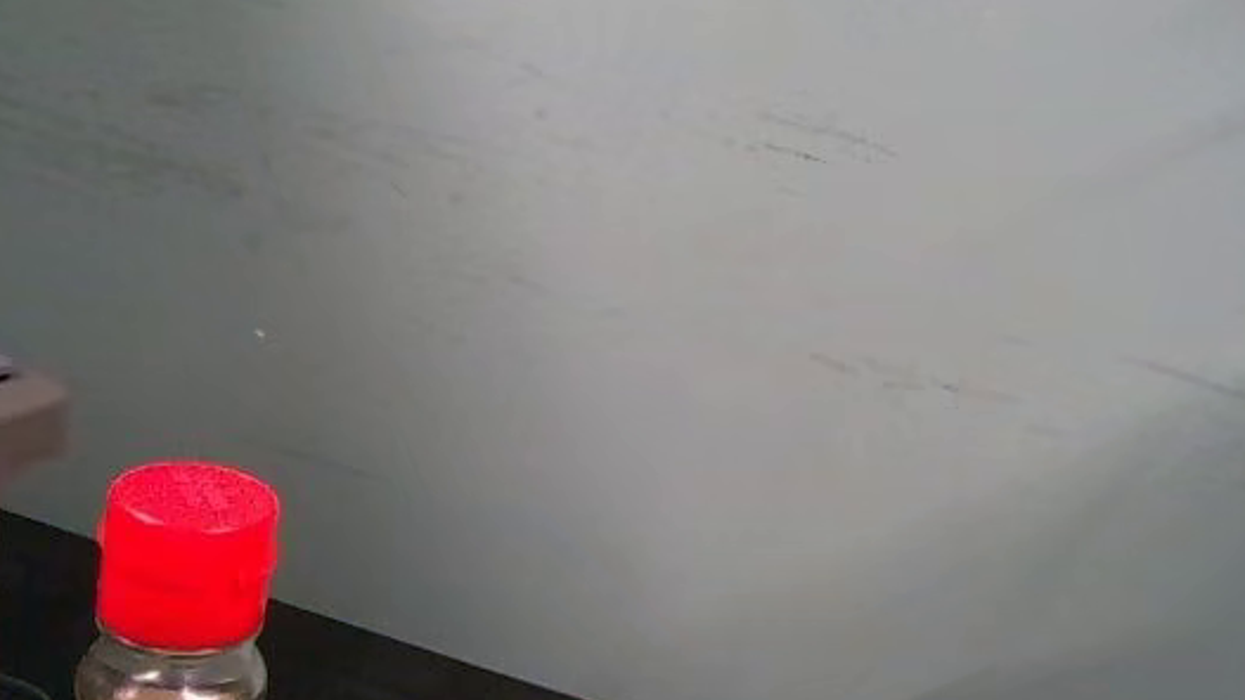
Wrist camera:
<question>width check, the red cap near <188, 526> vs 0.018 m: is it wider
True or false?</question>
<answer>true</answer>
<question>Depth reading at the red cap near <188, 526>? Measure in metres. Number only.</question>
<answer>0.164</answer>
